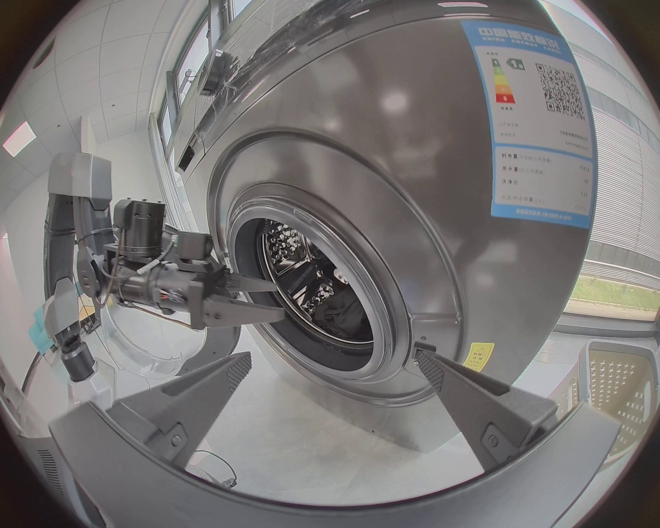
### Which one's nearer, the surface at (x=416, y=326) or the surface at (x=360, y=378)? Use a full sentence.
Weighing the surface at (x=416, y=326) against the surface at (x=360, y=378) for camera distance, the nearer is the surface at (x=416, y=326).

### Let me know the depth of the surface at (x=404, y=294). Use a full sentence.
The distance from the camera to the surface at (x=404, y=294) is 0.138m.

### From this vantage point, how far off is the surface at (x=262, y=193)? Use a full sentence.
Measured from the camera, the surface at (x=262, y=193) is 0.180m away.

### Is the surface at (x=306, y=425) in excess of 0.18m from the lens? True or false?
True

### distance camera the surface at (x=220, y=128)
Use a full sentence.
The depth at the surface at (x=220, y=128) is 0.155m.

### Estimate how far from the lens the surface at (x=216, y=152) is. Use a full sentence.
From the look of it, the surface at (x=216, y=152) is 0.183m from the camera.

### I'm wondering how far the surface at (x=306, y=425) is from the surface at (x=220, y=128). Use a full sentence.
The vector from the surface at (x=220, y=128) to the surface at (x=306, y=425) has a length of 0.733m.

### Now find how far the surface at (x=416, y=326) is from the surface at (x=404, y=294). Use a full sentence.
Measured in 3D, the distance from the surface at (x=404, y=294) to the surface at (x=416, y=326) is 0.037m.

